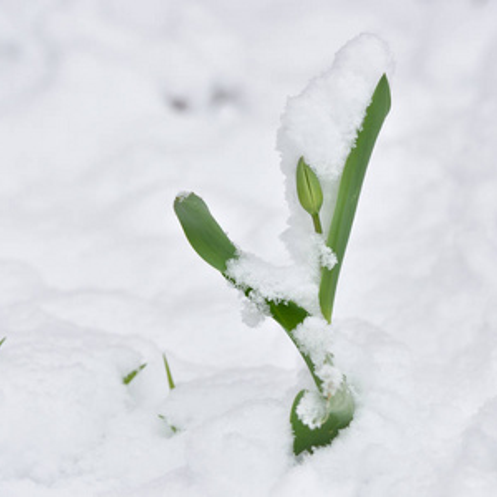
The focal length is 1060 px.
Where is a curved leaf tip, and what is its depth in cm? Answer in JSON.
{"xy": [204, 231], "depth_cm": 40.5}
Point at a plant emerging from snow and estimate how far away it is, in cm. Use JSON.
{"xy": [323, 236], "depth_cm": 42.2}
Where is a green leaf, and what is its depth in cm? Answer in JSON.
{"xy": [352, 191], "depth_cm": 41.5}
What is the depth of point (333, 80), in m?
0.425
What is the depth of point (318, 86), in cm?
42.8
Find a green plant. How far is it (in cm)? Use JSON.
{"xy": [327, 290], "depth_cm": 41.9}
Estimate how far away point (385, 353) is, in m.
0.470
